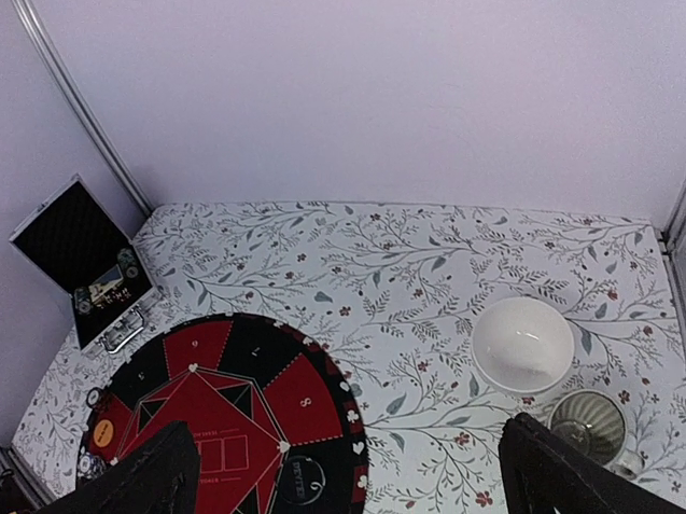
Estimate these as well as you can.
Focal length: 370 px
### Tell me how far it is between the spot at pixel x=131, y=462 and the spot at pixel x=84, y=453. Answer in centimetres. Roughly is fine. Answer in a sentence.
The 3D distance between the spot at pixel x=131, y=462 and the spot at pixel x=84, y=453 comes to 60 centimeters.

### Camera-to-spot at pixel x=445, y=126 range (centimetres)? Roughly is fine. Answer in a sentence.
In this image, the depth of the spot at pixel x=445, y=126 is roughly 50 centimeters.

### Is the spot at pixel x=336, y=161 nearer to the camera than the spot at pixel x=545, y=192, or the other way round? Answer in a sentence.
Out of the spot at pixel x=545, y=192 and the spot at pixel x=336, y=161, closest to the camera is the spot at pixel x=545, y=192.

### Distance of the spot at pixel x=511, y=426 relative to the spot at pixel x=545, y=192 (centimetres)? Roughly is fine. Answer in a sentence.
In the real scene, the spot at pixel x=545, y=192 and the spot at pixel x=511, y=426 are separated by 53 centimeters, point to point.

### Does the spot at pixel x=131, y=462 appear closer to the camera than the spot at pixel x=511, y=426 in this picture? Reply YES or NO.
YES.

